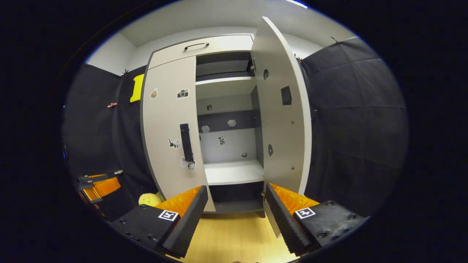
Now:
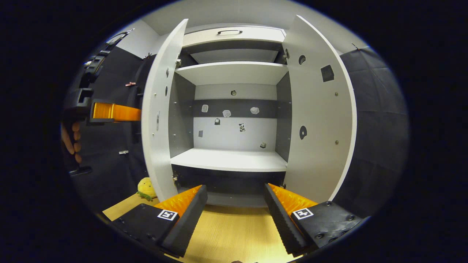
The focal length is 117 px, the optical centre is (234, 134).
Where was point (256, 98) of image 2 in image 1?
[231, 110]
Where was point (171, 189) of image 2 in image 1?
hidden
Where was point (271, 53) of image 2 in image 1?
[241, 62]
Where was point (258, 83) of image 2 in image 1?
[232, 95]
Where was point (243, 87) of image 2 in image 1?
[218, 101]
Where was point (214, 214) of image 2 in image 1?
[210, 220]
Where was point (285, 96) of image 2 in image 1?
[258, 108]
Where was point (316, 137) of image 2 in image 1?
[280, 156]
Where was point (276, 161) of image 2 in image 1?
[255, 170]
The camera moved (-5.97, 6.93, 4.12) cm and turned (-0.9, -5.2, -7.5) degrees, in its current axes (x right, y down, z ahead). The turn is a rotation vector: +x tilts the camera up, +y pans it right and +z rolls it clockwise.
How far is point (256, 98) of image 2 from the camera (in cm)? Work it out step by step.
Match in image 1: (231, 110)
Lens distortion: too large to triangulate
Depth ≈ 65.0 cm
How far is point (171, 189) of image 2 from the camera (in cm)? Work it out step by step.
Match in image 1: hidden, so can't triangulate
Depth ≈ 41.8 cm
